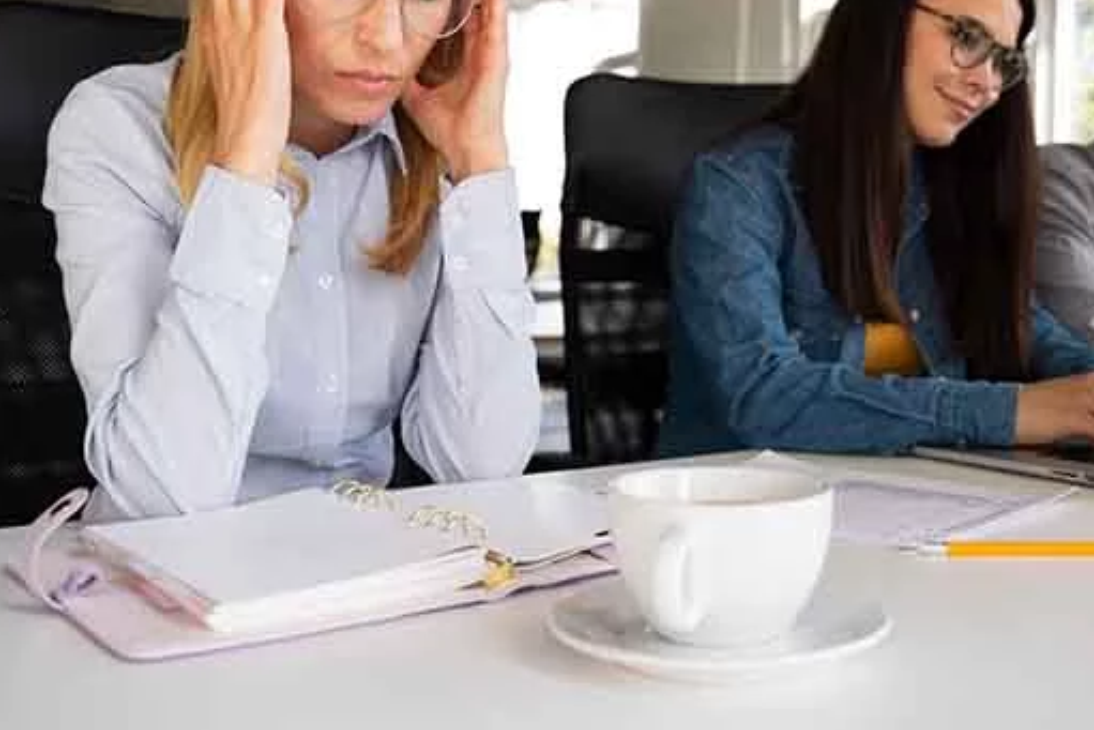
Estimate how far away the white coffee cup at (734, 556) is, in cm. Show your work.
Opposite edges: (611, 533), (832, 533)
Real size ≈ 9.1 cm
Size in pixels = 832 − 611 = 221 px
Focal length ≈ 1460 px
Depth = focal length × real size ÷ size in pixels = 1460 × 9.1 ÷ 221 = 60.1 cm
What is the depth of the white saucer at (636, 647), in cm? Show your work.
Opposite edges: (547, 617), (879, 642)
Real size ≈ 14.4 cm
Size in pixels = √((879 − 547)² + (642 − 617)²) = 333 px
Depth = focal length × real size ÷ size in pixels = 1460 × 14.4 ÷ 333 = 63.1 cm
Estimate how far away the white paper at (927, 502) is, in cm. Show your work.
Opposite edges: (749, 460), (1062, 500)
Real size ≈ 21.4 cm
Size in pixels = √((1062 − 749)² + (500 − 460)²) = 316 px
Depth = focal length × real size ÷ size in pixels = 1460 × 21.4 ÷ 316 = 98.9 cm
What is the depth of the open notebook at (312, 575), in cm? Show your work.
Opposite edges: (7, 575), (609, 552)
Real size ≈ 30.2 cm
Size in pixels = √((609 − 7)² + (575 − 552)²) = 602 px
Depth = focal length × real size ÷ size in pixels = 1460 × 30.2 ÷ 602 = 73.2 cm
